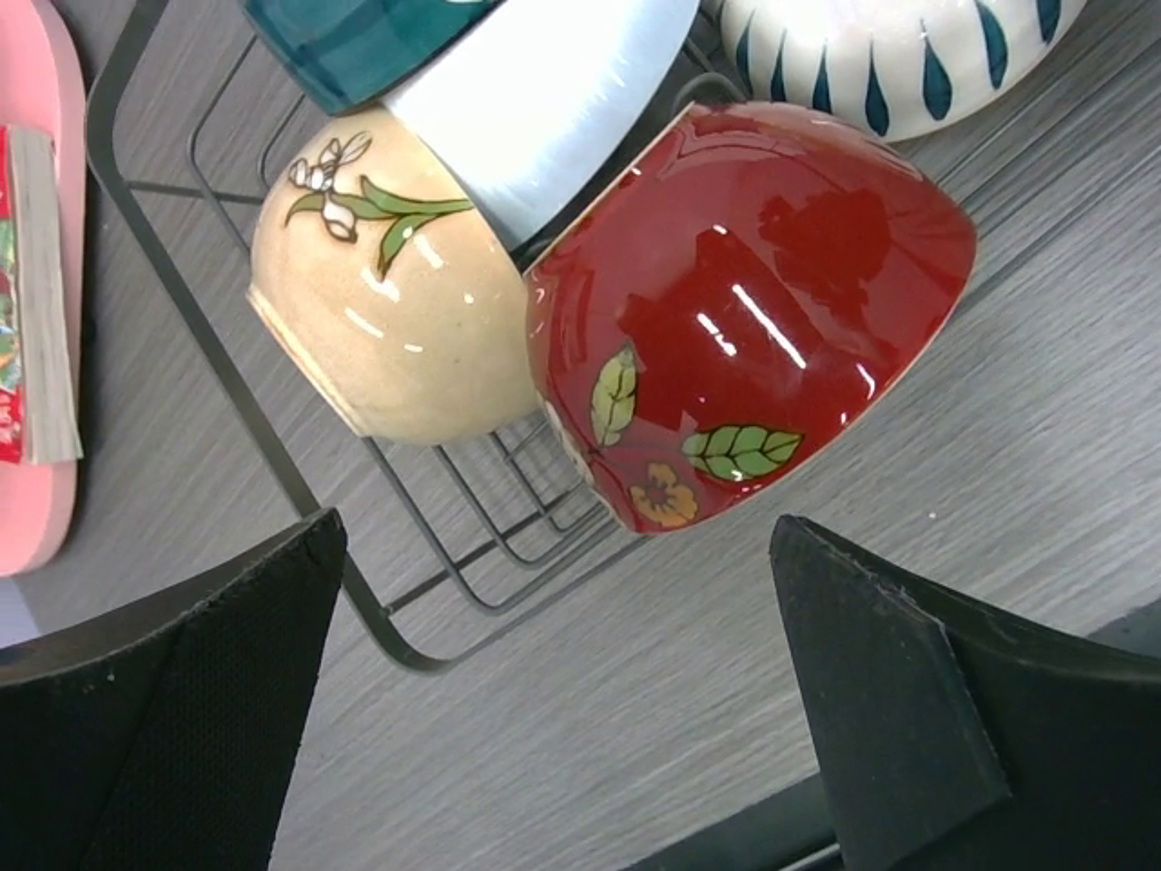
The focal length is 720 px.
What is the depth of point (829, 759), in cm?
12.1
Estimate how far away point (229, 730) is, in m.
0.097
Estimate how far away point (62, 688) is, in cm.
6.4
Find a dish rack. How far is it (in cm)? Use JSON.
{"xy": [554, 572], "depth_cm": 32.3}
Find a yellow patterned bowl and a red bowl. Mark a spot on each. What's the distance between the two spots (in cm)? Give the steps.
Yellow patterned bowl: at (385, 285), depth ≈ 19.0 cm
Red bowl: at (739, 298), depth ≈ 13.5 cm
Offset across the image ≈ 8.4 cm
Depth offset = 19.0 - 13.5 = 5.5 cm
Distance = √(offset across the image² + depth offset²) = √(8.4² + 5.5²) = 10.0 cm
